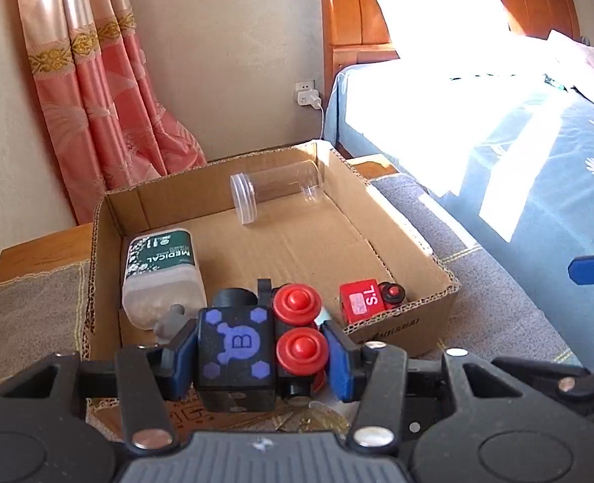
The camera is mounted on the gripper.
> How far back from the lens is the cardboard box at (x=398, y=333), in cm? No need to be exact.
24cm
> does the red block at (x=362, y=300) sit further than 40cm away from the lens
Reply YES or NO.
NO
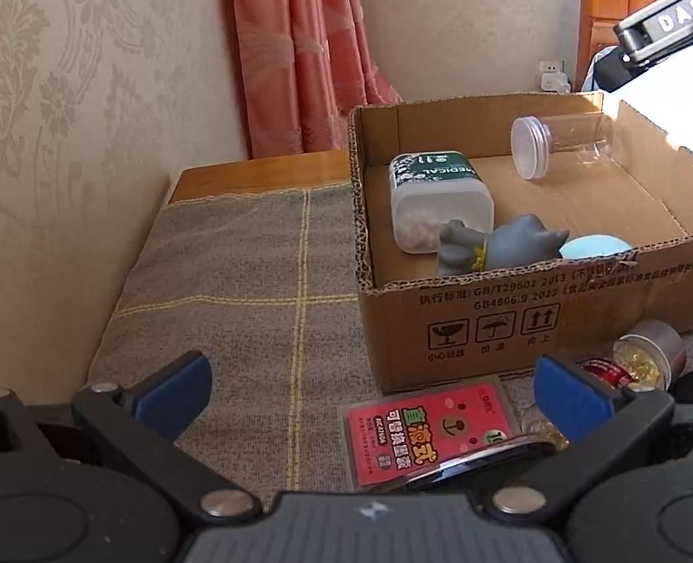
> How far back from the lens is the cloth at (x=246, y=272), in cm? No need to be exact.
35cm
> does the cardboard box at (x=579, y=312) sit further than 10cm away from the lens
Reply YES or NO.
YES
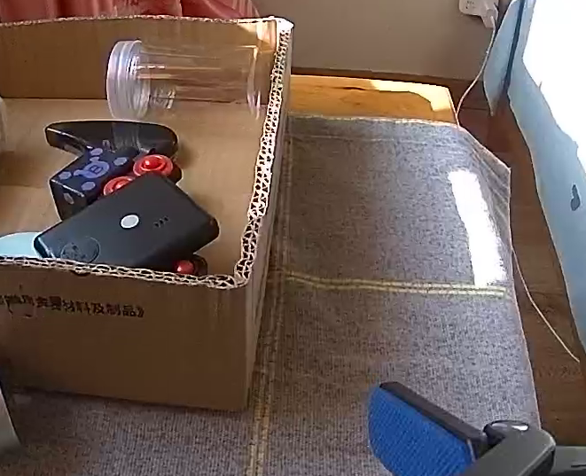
> How far back from the lens is the spot at pixel (x=464, y=253), in cm? No need to be exact.
35cm
> does the spot at pixel (x=557, y=361) sit further than 43cm away from the lens
Reply YES or NO.
YES
